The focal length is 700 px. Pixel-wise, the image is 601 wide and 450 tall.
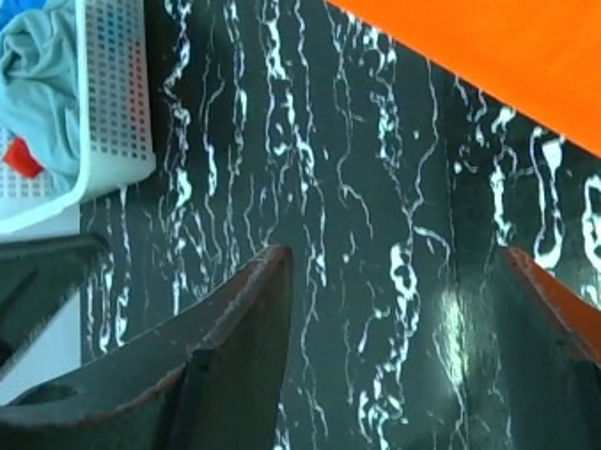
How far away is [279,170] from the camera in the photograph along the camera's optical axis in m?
0.67

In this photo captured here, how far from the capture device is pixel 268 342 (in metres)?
0.13

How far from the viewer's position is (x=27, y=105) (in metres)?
0.76

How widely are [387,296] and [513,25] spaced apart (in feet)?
0.78

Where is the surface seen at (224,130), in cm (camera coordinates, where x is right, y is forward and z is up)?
(-7.8, 73.4, 9.9)

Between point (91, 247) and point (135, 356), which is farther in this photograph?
point (91, 247)

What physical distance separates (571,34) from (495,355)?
0.23 metres

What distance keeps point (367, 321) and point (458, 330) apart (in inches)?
3.56

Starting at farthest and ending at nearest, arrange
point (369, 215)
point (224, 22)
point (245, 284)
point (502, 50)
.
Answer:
point (224, 22) → point (369, 215) → point (502, 50) → point (245, 284)

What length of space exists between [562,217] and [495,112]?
0.09 metres

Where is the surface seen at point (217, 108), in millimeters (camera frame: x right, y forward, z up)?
(-86, 743, 123)

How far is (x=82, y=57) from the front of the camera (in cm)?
73.8

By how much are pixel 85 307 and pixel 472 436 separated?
1.925 ft

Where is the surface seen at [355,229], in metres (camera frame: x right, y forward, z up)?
(0.048, 0.596, -0.003)

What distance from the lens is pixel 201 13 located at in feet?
2.52

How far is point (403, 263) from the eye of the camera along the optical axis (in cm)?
55.7

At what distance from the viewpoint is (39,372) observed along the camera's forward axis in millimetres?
954

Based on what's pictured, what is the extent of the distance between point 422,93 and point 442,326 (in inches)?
7.26

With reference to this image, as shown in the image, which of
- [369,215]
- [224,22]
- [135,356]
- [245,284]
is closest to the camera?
[135,356]

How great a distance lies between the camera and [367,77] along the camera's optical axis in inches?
23.08

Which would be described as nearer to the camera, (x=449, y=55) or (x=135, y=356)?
(x=135, y=356)

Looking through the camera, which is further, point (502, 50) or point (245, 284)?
point (502, 50)

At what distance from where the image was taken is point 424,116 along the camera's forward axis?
0.54 m
